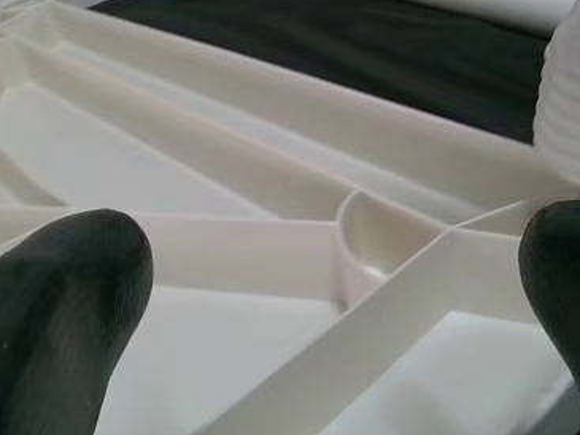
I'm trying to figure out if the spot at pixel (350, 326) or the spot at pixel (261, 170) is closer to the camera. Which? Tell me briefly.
It's the spot at pixel (350, 326).
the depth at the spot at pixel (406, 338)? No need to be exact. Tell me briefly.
Looks like 0.17 m.
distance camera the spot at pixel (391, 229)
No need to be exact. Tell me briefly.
Roughly 0.20 m.
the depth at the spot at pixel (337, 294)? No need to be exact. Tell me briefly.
Roughly 0.20 m.
